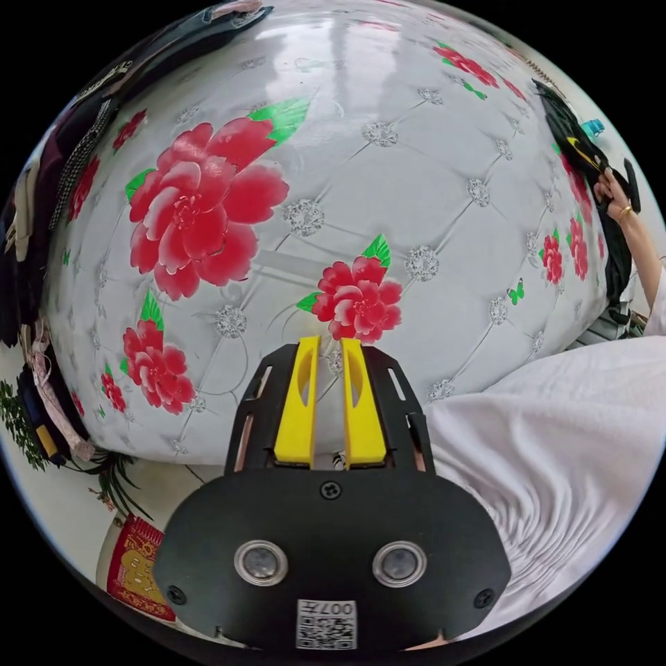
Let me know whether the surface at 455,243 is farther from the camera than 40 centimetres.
no
